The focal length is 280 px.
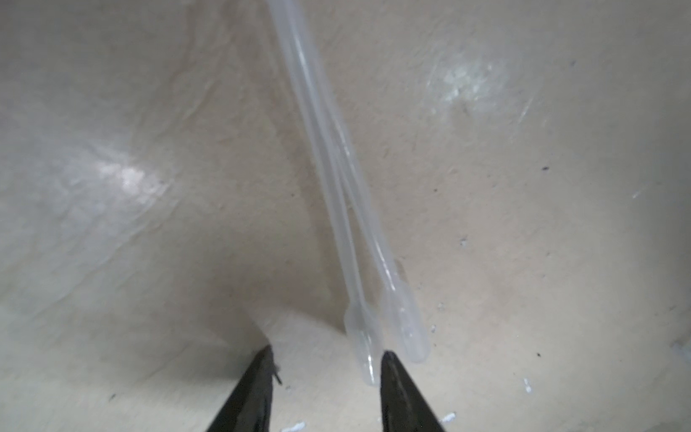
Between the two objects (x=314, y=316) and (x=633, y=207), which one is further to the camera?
(x=633, y=207)

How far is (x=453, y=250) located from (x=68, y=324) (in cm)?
11.6

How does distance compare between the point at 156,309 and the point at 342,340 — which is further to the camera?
the point at 342,340

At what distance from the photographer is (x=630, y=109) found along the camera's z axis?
0.342ft

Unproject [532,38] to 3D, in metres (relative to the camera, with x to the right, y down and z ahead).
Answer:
(0.052, -0.046, 0.081)

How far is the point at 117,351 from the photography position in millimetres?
76

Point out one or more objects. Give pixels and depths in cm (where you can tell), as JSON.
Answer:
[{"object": "tabletop", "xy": [551, 183], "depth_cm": 10.6}, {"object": "clear droppers", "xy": [335, 169]}]

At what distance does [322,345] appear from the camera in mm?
101

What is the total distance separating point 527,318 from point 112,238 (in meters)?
0.160

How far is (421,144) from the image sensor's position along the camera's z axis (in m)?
0.082

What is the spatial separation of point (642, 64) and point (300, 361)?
5.81 inches

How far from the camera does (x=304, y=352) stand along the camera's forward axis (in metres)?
0.099

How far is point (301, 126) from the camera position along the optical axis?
0.069m

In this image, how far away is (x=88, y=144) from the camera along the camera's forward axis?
0.183ft

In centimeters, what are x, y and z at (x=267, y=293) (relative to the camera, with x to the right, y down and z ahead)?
(-2.4, 2.2, 8.5)

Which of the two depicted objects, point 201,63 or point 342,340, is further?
point 342,340

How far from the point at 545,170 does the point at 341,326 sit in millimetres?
87

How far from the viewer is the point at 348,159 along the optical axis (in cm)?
7.7
